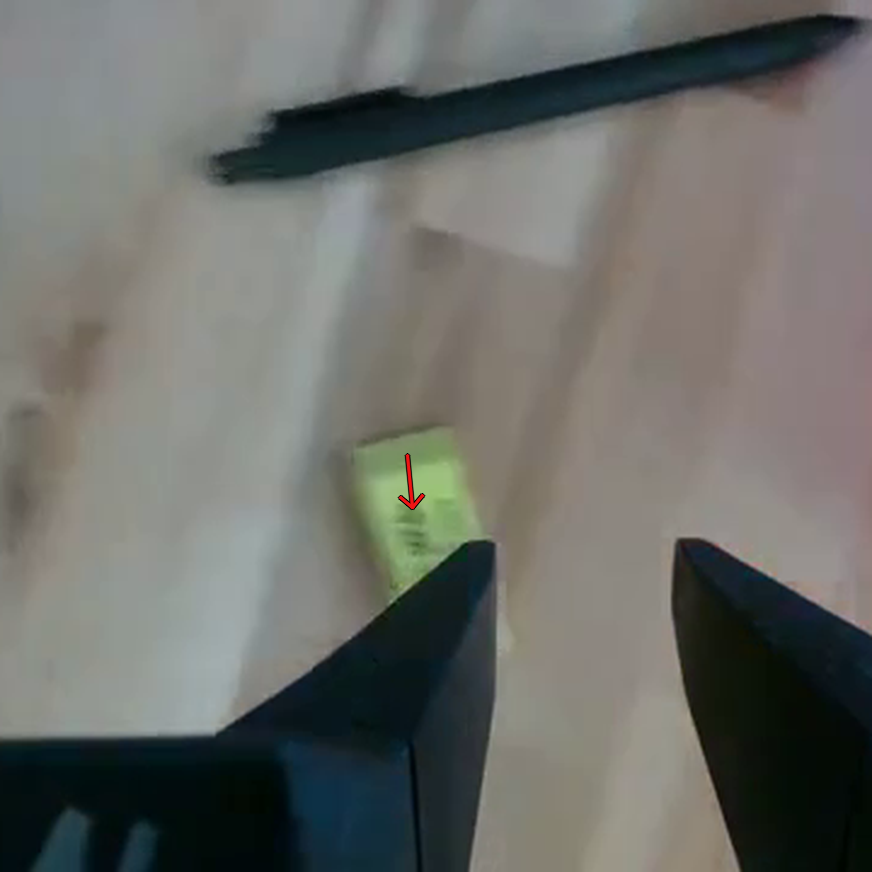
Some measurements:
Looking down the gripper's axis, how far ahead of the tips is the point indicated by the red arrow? 0.055 meters
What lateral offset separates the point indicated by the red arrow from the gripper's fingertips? 0.034 meters left
